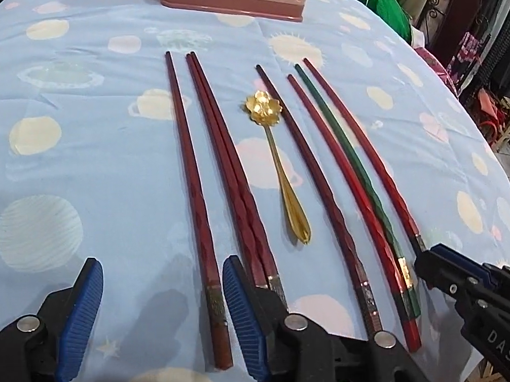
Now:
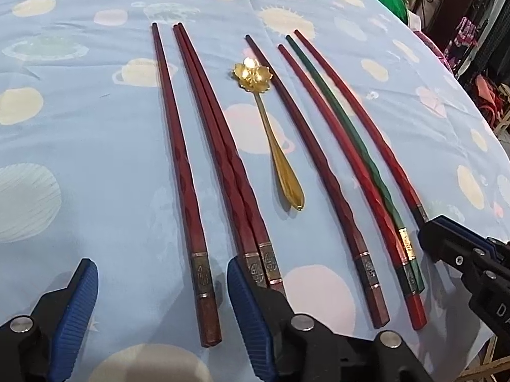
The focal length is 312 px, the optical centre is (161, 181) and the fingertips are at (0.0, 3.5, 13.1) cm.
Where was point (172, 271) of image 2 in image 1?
[187, 300]
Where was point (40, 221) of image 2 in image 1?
[62, 252]
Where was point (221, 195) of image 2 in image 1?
[233, 231]
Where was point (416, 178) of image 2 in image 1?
[416, 207]
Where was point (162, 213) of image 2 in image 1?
[178, 246]
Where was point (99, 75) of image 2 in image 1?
[115, 106]
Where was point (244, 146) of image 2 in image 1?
[255, 182]
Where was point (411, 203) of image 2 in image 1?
[410, 233]
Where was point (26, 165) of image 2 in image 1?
[47, 197]
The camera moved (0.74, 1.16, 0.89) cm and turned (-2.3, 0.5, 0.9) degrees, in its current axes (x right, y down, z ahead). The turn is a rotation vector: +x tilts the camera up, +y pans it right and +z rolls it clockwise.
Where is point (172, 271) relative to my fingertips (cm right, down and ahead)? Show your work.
Same point in image 1: (187, 300)
Lens distortion: too large to triangulate
Estimated depth: about 13.1 cm
Right of the camera = (x - centre x) * depth / focal length = (172 - 161) * 13.1 / 312 = 0.5 cm
Down from the camera = (y - centre y) * depth / focal length = (271 - 181) * 13.1 / 312 = 3.8 cm
Offset = (right, down, depth) - fingertips = (0.5, 3.8, 13.1) - (0.0, 3.5, 13.1) = (0.5, 0.3, 0.0) cm
Would the fingertips close on that exact spot? yes
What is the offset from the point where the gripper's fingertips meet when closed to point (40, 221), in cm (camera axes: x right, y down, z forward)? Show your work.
Same point in image 1: (62, 252)
Lens distortion: too large to triangulate
Estimated depth: about 13.9 cm
Right of the camera: about -5.7 cm
Down from the camera: about 1.9 cm
Offset = (right, down, depth) - fingertips = (-5.7, 1.9, 13.9) - (0.0, 3.5, 13.1) = (-5.7, -1.6, 0.8) cm
Would the fingertips close on that exact spot? no
